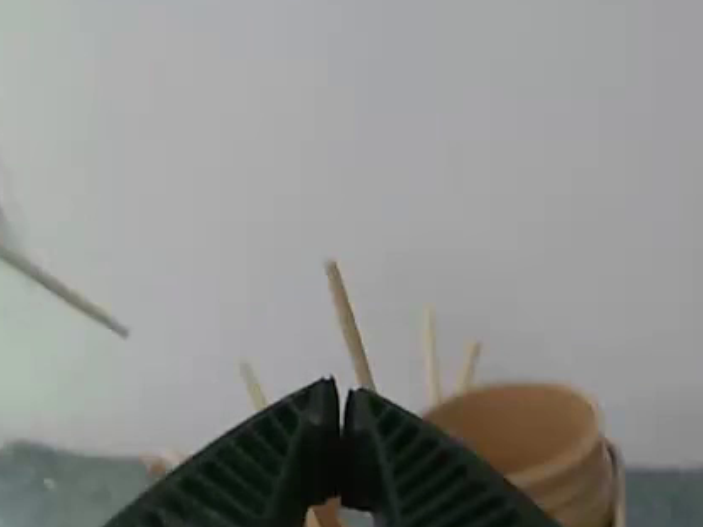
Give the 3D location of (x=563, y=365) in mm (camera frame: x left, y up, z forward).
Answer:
(-158, -76, 562)

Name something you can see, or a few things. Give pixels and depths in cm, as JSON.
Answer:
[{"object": "pale wall", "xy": [397, 63], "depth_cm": 52.5}, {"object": "cups", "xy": [526, 446], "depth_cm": 31.4}]

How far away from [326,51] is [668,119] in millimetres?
237

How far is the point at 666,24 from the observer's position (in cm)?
44.8

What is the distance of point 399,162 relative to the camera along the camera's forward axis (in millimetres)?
553

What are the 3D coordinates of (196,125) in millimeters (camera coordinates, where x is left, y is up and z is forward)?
(122, 109, 611)

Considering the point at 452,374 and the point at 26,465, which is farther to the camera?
the point at 26,465

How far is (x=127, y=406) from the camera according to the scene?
76.4 centimetres

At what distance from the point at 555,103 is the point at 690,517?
0.286 meters

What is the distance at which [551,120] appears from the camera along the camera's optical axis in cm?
49.7

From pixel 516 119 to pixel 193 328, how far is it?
350mm

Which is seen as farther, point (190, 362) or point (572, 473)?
point (190, 362)

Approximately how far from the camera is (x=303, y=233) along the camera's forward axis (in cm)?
61.0

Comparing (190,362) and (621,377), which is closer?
(621,377)

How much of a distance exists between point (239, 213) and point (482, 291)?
209mm

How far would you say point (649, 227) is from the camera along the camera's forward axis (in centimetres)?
49.8

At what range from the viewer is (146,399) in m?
0.749

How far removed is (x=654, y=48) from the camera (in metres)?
0.455
